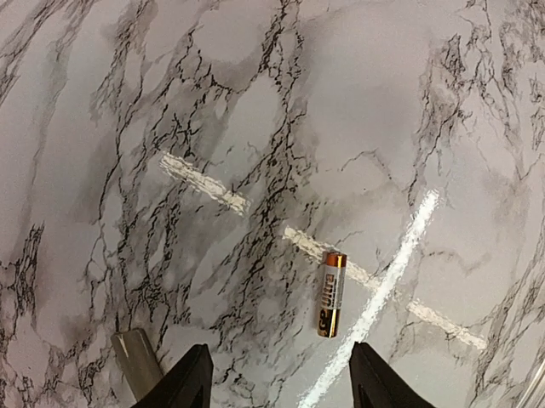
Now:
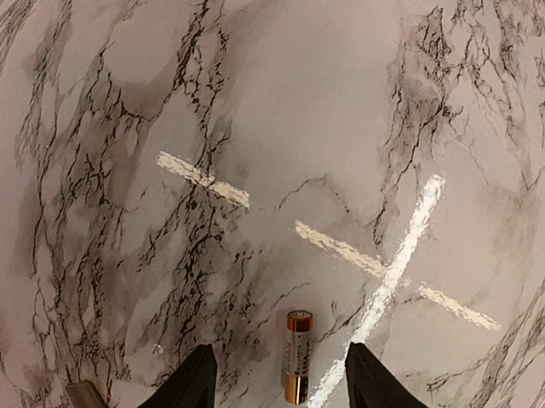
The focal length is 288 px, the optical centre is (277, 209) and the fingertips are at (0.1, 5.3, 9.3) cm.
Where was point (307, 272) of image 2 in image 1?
[360, 223]
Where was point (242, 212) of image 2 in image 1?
[313, 171]
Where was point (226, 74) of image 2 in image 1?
[302, 66]
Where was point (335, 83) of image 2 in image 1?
[383, 84]
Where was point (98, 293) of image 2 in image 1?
[171, 236]
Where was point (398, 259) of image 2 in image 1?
[424, 219]
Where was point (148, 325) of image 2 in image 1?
[219, 266]
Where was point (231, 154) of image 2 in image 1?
[306, 126]
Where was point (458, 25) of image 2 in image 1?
[471, 50]
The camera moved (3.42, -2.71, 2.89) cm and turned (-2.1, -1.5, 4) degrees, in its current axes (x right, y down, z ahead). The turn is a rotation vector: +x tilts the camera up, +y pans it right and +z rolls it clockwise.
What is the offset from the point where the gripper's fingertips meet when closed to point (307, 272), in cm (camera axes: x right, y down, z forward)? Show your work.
Match in image 1: (360, 223)
Lens distortion: small
Without the rotation = (360, 223) rotated by (2.1, 1.5, -4) degrees = (369, 206)
Shift in y = 206 − 272 = -66 px
Pixels from centre = 206 − 209 = -3 px
Depth = (focal length × move down − pixels from centre × move ahead) / shift = (288 × (-2.71) − (-3) × 2.89) / (-66) = (-780.48 − (-8.67)) / (-66) = -771.81 / (-66) = 11.7 cm
Right of the camera = (x − centre x) × depth / focal length = (307 − 277) × 11.7 / 288 = 1.2 cm
Down from the camera = (y − centre y) × depth / focal length = (272 − 209) × 11.7 / 288 = 2.6 cm
From the fingertips = (right, down, depth) − fingertips = (1.2, 2.6, 11.7) − (0.1, 5.3, 9.3) = (1.1, -2.7, 2.4) cm
Would closing now pinch that exact spot? no
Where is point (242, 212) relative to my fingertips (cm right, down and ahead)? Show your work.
Match in image 1: (313, 171)
Lens distortion: small
Without the rotation = (313, 171) rotated by (2.1, 1.5, -4) degrees = (318, 157)
Shift in x = 318 − 242 = 76 px
Pixels from centre = 318 − 277 = 41 px
Depth = (focal length × move right − pixels from centre × move ahead) / shift = (288 × 3.42 − 41 × 2.89) / 76 = (984.96 − 118.49) / 76 = 866.47 / 76 = 11.4 cm
Right of the camera = (x − centre x) × depth / focal length = (242 − 277) × 11.4 / 288 = -1.4 cm
Down from the camera = (y − centre y) × depth / focal length = (212 − 209) × 11.4 / 288 = 0.1 cm
From the fingertips = (right, down, depth) − fingertips = (-1.4, 0.1, 11.4) − (0.1, 5.3, 9.3) = (-1.5, -5.2, 2.1) cm
Would closing now pinch that exact spot? no
